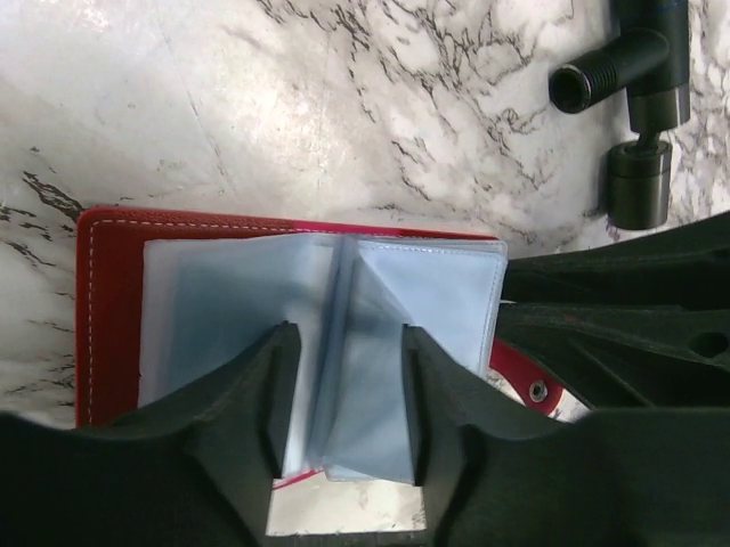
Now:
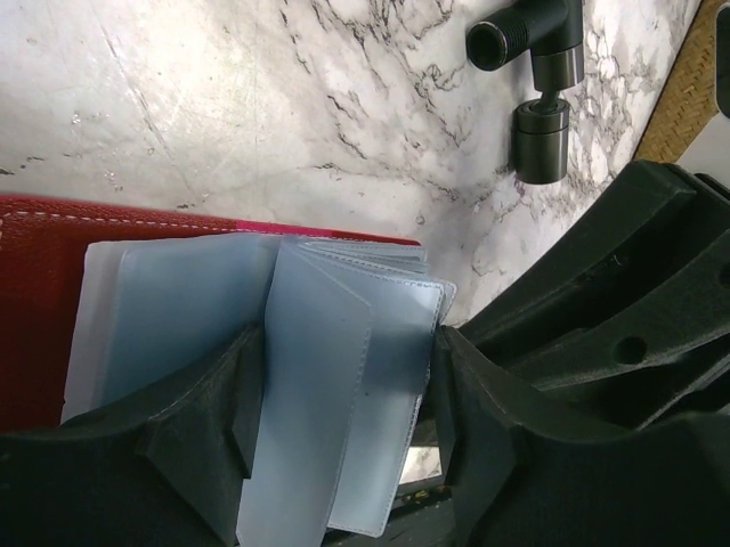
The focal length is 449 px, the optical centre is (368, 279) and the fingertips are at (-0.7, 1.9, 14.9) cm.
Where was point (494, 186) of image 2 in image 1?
[580, 230]
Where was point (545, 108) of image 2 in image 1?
[643, 151]
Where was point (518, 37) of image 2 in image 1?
[605, 80]
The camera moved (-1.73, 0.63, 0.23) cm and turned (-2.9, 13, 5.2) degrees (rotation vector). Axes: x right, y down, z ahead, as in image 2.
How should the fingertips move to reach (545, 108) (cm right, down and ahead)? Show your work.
Same point in image 1: (643, 151)
Lens distortion: small
Without the rotation = (643, 151) rotated by (2.9, -13, -5.2) degrees = (509, 122)
Shift in x = 509 - 545 = -36 px
Pixels from centre = 509 - 368 = 141 px
Depth = (focal length · move right - pixels from centre · move ahead) / shift = (449 · (-1.73) - 141 · 0.23) / (-36) = (-776.77 - 32.43) / (-36) = -809.2 / (-36) = 22.5 cm
Right of the camera = (x - centre x) · depth / focal length = (545 - 368) · 22.5 / 449 = 8.9 cm
Down from the camera = (y - centre y) · depth / focal length = (108 - 279) · 22.5 / 449 = -8.6 cm
Offset = (right, down, depth) - fingertips = (8.9, -8.6, 22.5) - (-0.7, 1.9, 14.9) = (9.6, -10.5, 7.6) cm
Between the fingers? no
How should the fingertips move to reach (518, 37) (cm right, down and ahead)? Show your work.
Same point in image 1: (605, 80)
Lens distortion: small
Without the rotation = (605, 80) rotated by (2.9, -13, -5.2) degrees = (473, 55)
Shift in x = 473 - 518 = -45 px
Pixels from centre = 473 - 368 = 105 px
Depth = (focal length · move right - pixels from centre · move ahead) / shift = (449 · (-1.73) - 105 · 0.23) / (-45) = (-776.77 - 24.15) / (-45) = -800.92 / (-45) = 17.8 cm
Right of the camera = (x - centre x) · depth / focal length = (518 - 368) · 17.8 / 449 = 5.9 cm
Down from the camera = (y - centre y) · depth / focal length = (37 - 279) · 17.8 / 449 = -9.6 cm
Offset = (right, down, depth) - fingertips = (5.9, -9.6, 17.8) - (-0.7, 1.9, 14.9) = (6.6, -11.5, 2.9) cm
Between the fingers? no
